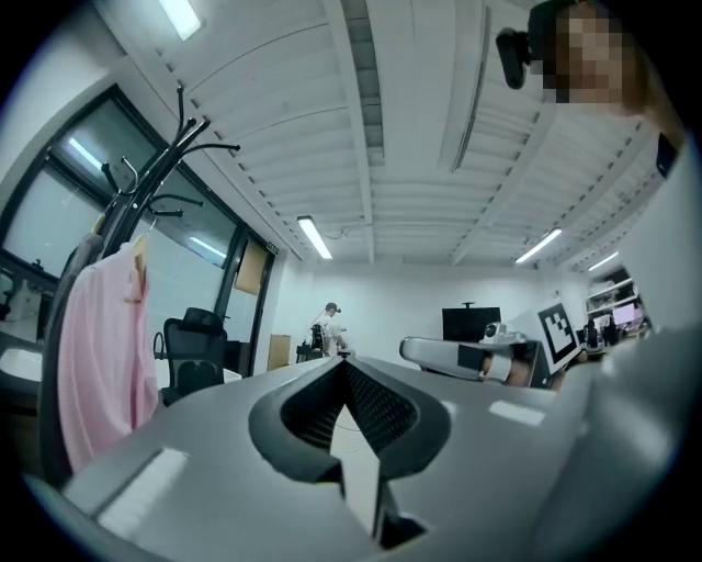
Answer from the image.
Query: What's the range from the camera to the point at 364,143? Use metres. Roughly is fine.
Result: The point at 364,143 sits about 1.22 m away.
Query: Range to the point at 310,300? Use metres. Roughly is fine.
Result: Close to 3.55 m.
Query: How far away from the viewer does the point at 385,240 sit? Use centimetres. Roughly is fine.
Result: Its depth is about 310 cm.
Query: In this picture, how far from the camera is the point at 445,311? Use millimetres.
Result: I'd estimate 2714 mm.
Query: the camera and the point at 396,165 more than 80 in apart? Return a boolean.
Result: False
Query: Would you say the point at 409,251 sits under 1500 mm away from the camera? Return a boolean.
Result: False
